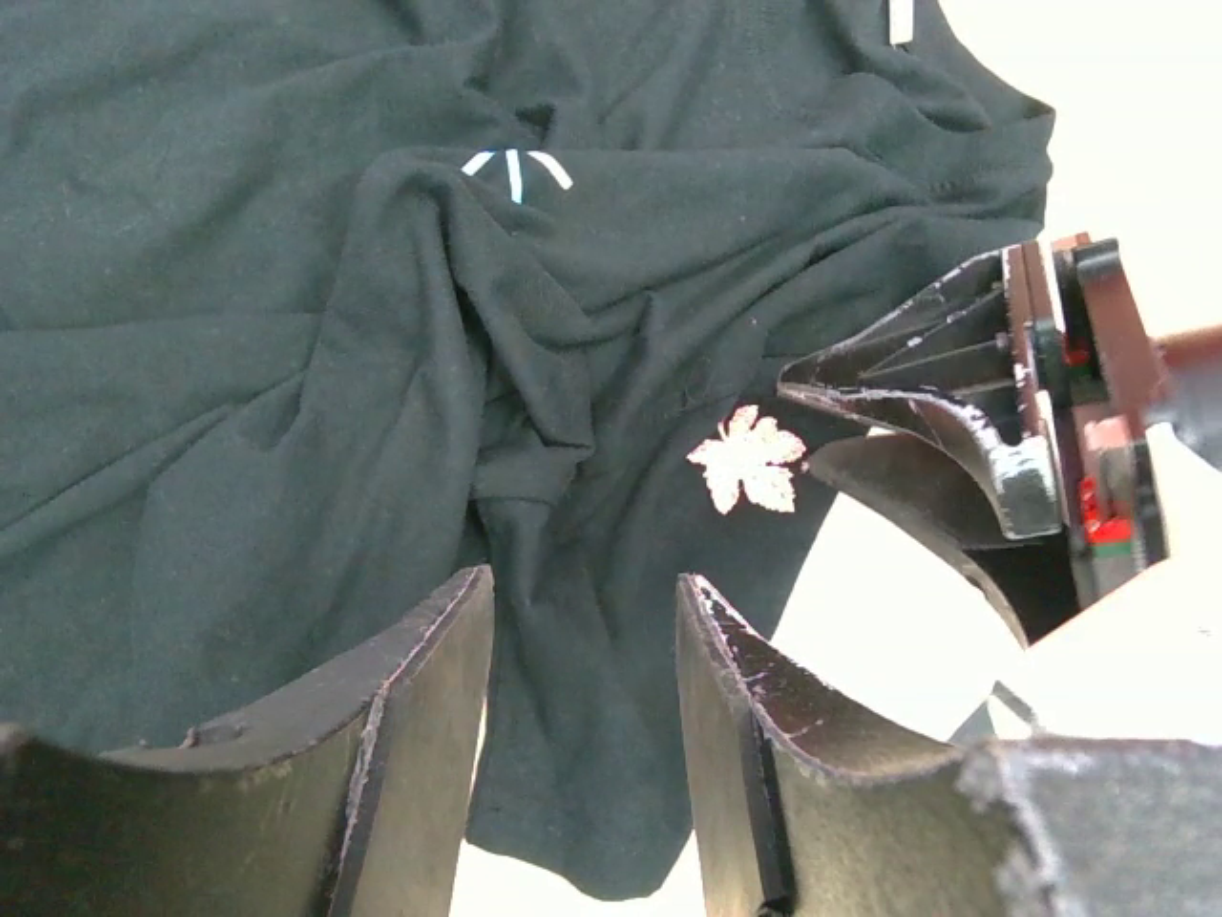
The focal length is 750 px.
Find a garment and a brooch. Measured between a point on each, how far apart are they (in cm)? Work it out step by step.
Garment: pixel (249, 287), depth ~ 22.9 cm
Brooch: pixel (749, 461), depth ~ 28.2 cm
Gap in the image plane ~ 17.2 cm
Depth gap = 28.2 - 22.9 = 5.3 cm
Distance = sqrt(gap in the image plane**2 + depth gap**2) = sqrt(17.2**2 + 5.3**2) = 18.0 cm
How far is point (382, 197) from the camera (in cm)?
20.5
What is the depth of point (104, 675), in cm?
21.1
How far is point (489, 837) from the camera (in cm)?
24.5
